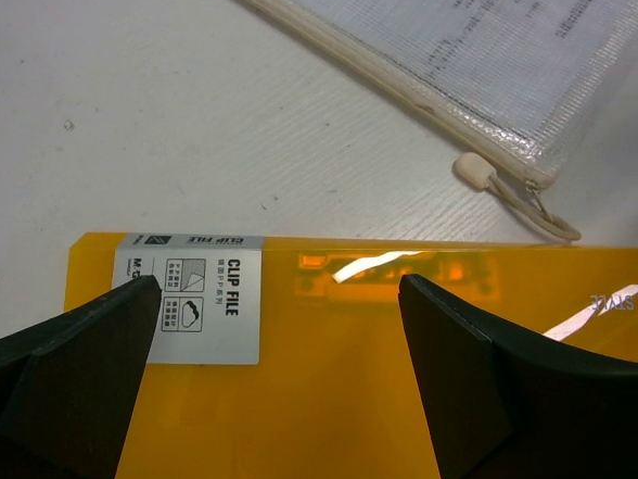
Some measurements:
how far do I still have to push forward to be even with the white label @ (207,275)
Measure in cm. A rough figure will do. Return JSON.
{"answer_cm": 3}
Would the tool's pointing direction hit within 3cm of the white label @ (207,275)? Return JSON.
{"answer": false}
